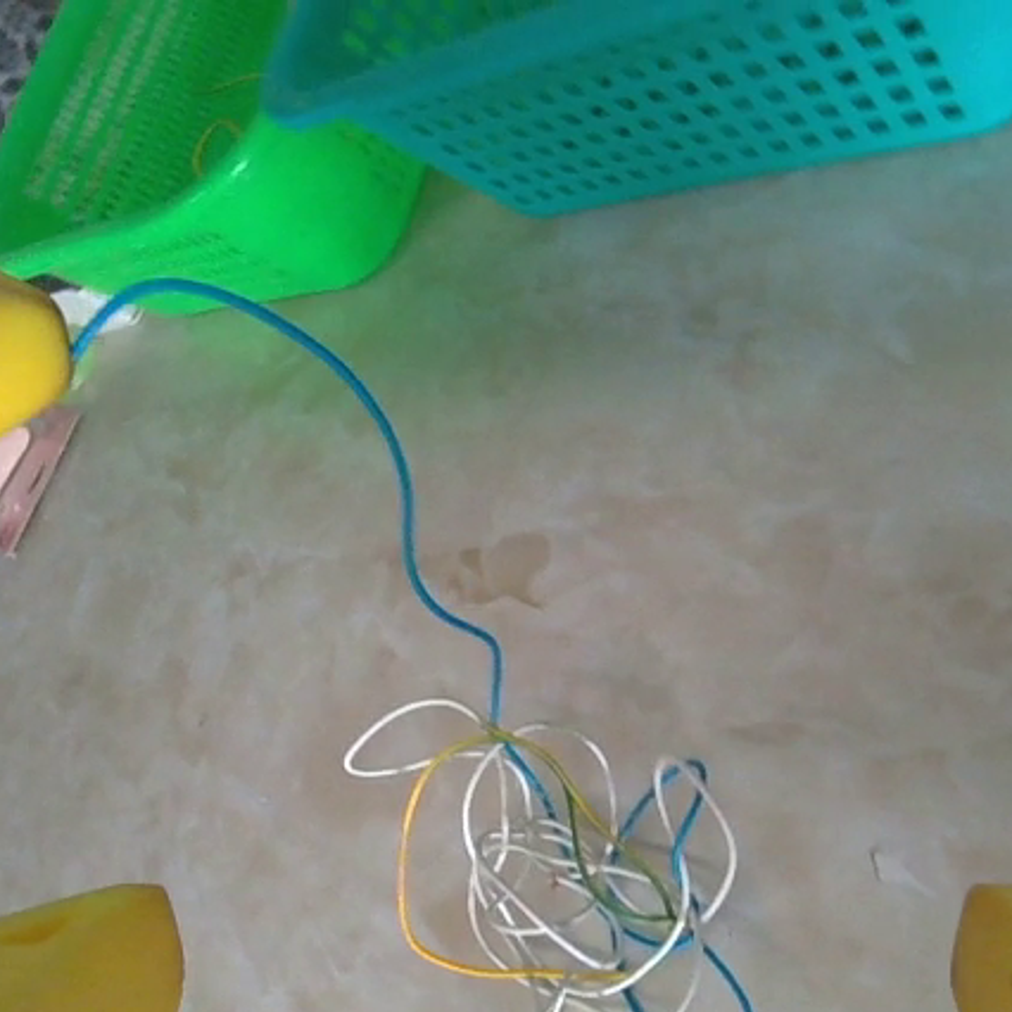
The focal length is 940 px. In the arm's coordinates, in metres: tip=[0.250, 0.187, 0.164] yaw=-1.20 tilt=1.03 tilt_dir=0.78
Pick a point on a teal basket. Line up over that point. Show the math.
Teal basket: pixel (566, 105)
Going straight down, the gripper lands at: (940, 986)
Error right in the picture ≈ -0.051 m
Error up in the picture ≈ 0.247 m
Picture right, in the arm's axes = (cos(yaw), sin(yaw)) = (cos(-1.20), sin(-1.20)) = (0.362, -0.932)
Picture up, in the arm's axes = (-sin(yaw), cos(yaw)) = (0.932, 0.362)
Move = error right × picture right + error up × picture up = -0.051 × (0.362, -0.932) + 0.247 × (0.932, 0.362) = (0.212, 0.137) m
Target = tip + move = (0.250, 0.187) + (0.212, 0.137) = (0.462, 0.324) m
Length of the move = √(0.212² + 0.137²) = 0.252 m
Lined up to begin with (within 0.02 m)? 0.252 ≥ 0.02, so no
